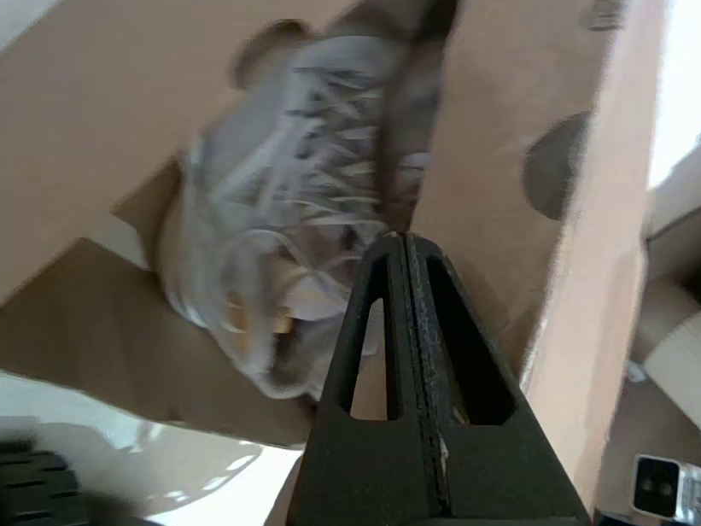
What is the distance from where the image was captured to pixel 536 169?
123mm

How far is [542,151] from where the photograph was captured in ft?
0.404

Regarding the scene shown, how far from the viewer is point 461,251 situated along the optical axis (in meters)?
0.130

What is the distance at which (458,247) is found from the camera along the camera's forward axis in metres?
0.131

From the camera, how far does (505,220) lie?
125mm

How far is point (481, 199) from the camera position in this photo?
0.130 m

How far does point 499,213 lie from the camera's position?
12.6 cm
